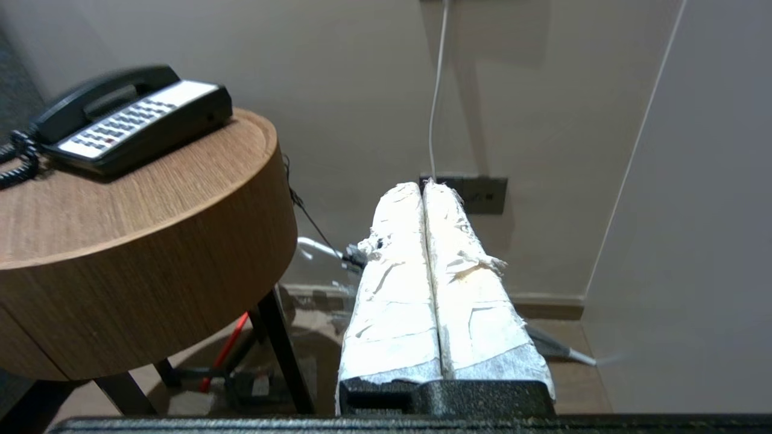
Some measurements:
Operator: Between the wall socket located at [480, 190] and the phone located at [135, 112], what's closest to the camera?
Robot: the phone
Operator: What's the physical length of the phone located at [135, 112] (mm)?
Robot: 211 millimetres
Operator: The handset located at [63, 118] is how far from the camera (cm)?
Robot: 47.3 centimetres
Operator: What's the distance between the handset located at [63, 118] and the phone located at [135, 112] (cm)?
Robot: 7.7 centimetres
